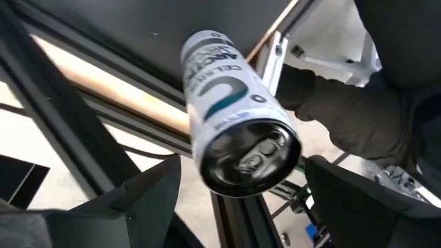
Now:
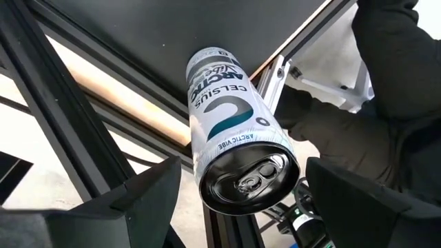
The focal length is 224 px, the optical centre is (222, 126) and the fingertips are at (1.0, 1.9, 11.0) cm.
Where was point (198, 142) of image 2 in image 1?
[195, 126]
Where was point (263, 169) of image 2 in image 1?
[263, 148]
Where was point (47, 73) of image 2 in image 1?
[36, 73]
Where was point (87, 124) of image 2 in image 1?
[83, 122]
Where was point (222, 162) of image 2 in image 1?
[220, 144]
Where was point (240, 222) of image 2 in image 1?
[249, 205]
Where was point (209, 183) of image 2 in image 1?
[209, 166]
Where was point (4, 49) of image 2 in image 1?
out of view
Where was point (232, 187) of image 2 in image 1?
[233, 169]
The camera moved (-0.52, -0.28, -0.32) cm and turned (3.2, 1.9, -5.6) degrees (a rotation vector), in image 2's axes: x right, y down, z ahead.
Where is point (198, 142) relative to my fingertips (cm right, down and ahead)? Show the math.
Match in image 1: (195, 126)
Lens distortion: small, but there's too little parallax to triangulate reliably
Depth ~ 11.7 cm
Right of the camera = (x - centre x) * depth / focal length = (198 - 222) * 11.7 / 224 = -1.3 cm
Down from the camera = (y - centre y) * depth / focal length = (142 - 126) * 11.7 / 224 = 0.8 cm
Offset = (right, down, depth) - fingertips = (-1.3, 0.8, 11.7) - (1.0, 1.9, 11.0) = (-2.3, -1.1, 0.7) cm
Would closing now pinch that exact spot? maybe
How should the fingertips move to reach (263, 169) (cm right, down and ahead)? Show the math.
Match in image 1: (263, 148)
Lens distortion: small
With the camera's turn undone = (263, 148) rotated by (-3.2, -1.9, 5.6) degrees = (253, 164)
Disparity in x = 253 - 263 = -10 px
Pixels from centre = 253 - 222 = 31 px
Depth = (focal length * move right - pixels from centre * move ahead) / disparity = (224 * (-0.52) - 31 * (-0.32)) / (-10) = (-116.48 - (-9.92)) / (-10) = -106.56 / (-10) = 10.7 cm
Right of the camera = (x - centre x) * depth / focal length = (263 - 222) * 10.7 / 224 = 2.0 cm
Down from the camera = (y - centre y) * depth / focal length = (169 - 126) * 10.7 / 224 = 2.1 cm
Offset = (right, down, depth) - fingertips = (2.0, 2.1, 10.7) - (1.0, 1.9, 11.0) = (1.0, 0.2, -0.3) cm
Would closing now pinch that exact spot? yes
